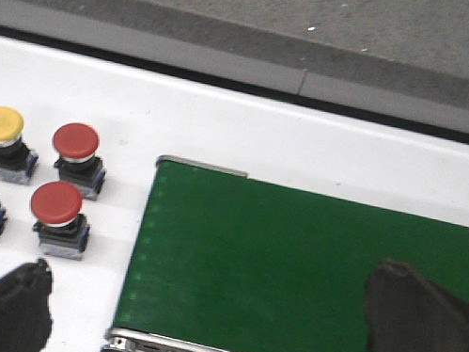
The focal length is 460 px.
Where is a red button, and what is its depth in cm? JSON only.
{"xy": [56, 202], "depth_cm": 35.2}
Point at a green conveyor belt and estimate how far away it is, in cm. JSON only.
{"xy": [246, 266], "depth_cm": 35.3}
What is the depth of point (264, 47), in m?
0.496
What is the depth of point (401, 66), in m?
0.481
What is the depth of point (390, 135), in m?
0.550
